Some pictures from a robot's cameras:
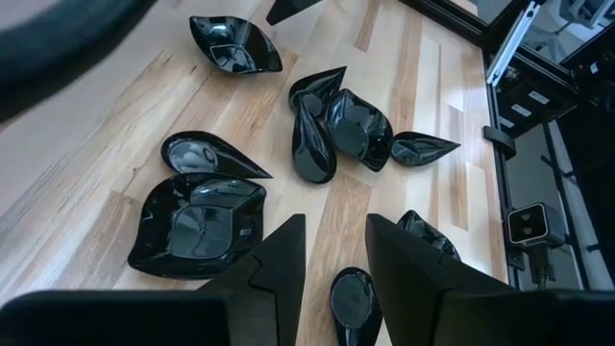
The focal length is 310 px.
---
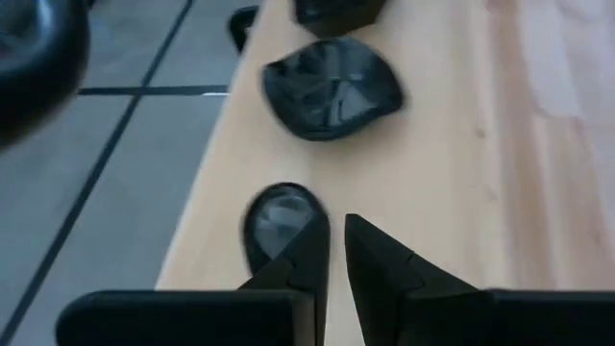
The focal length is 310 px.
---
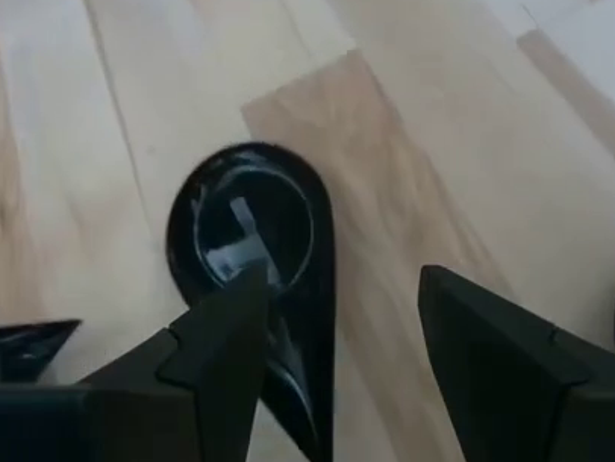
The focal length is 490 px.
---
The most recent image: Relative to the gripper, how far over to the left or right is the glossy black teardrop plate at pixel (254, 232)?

Something like 0.024 m left.

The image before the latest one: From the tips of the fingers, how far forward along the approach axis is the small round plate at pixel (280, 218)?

0.076 m along the approach axis.

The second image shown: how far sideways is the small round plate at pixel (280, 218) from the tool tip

0.028 m left to line up with the small round plate at pixel (280, 218).

